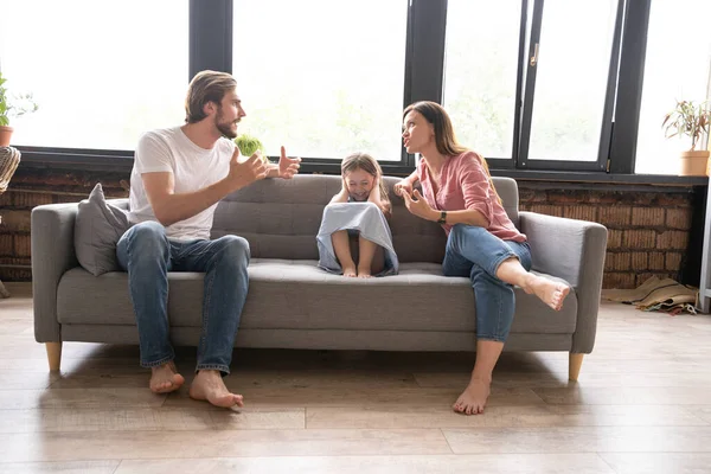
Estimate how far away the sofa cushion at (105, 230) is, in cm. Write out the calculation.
Endpoints: (101, 184), (85, 270)
True span: about 32.7 cm
Span in pixels = sqrt((101 - 85)^2 + (270 - 184)^2) = 87 px
Focal length: about 560 px
Depth = focal length * true span / span in pixels = 560 * 32.7 / 87 = 210.5 cm
